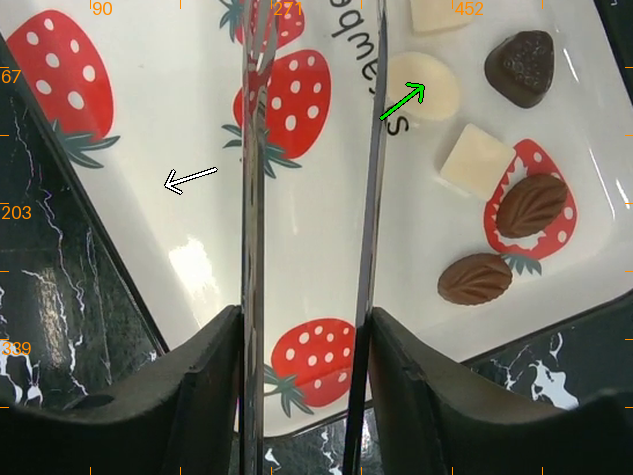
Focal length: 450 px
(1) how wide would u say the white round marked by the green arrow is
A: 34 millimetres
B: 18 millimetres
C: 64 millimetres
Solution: A
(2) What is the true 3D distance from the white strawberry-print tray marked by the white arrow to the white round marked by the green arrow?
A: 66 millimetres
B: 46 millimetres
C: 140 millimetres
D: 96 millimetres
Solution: C
